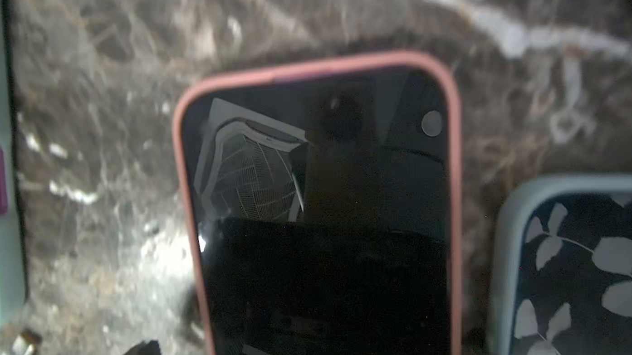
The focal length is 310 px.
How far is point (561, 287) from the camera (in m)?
0.079
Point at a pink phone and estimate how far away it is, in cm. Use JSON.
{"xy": [318, 152], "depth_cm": 8.3}
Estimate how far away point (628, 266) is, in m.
0.076
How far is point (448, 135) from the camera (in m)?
0.077
